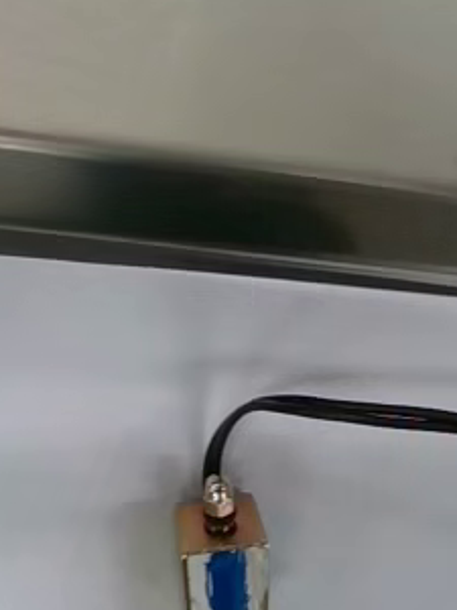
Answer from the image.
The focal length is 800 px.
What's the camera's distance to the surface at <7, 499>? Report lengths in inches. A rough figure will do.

It's about 6 inches away.

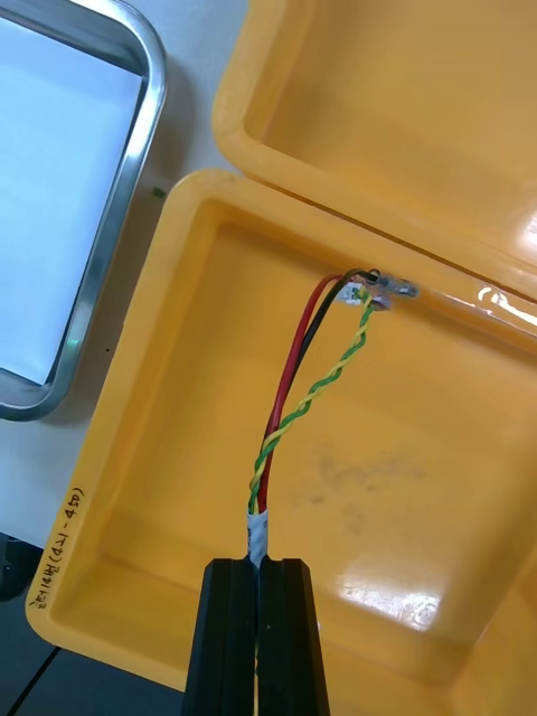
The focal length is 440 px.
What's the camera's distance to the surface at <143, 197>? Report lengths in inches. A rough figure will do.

It's about 11 inches away.

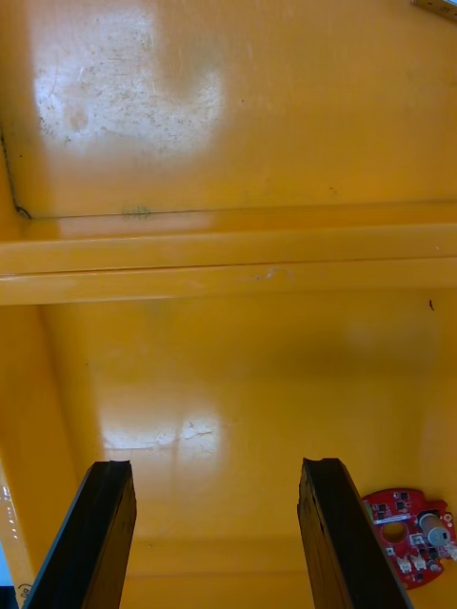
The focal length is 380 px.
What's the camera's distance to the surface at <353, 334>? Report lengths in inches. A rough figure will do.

It's about 10 inches away.

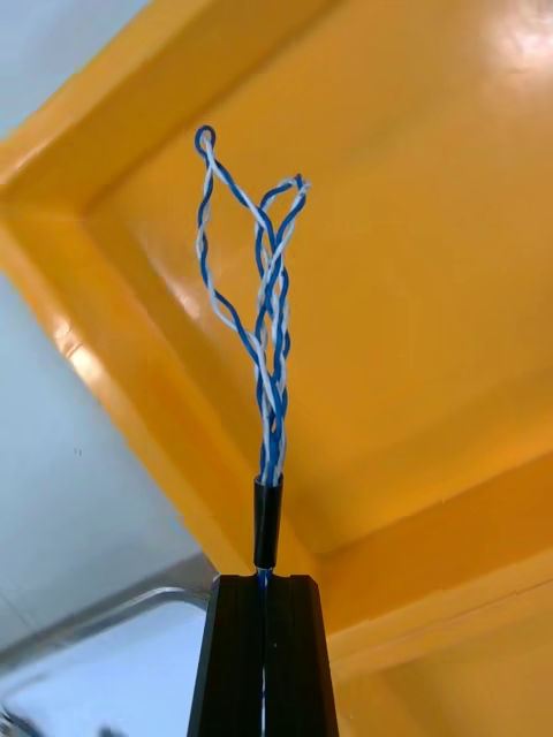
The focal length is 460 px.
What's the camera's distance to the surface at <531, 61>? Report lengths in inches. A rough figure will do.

It's about 9 inches away.

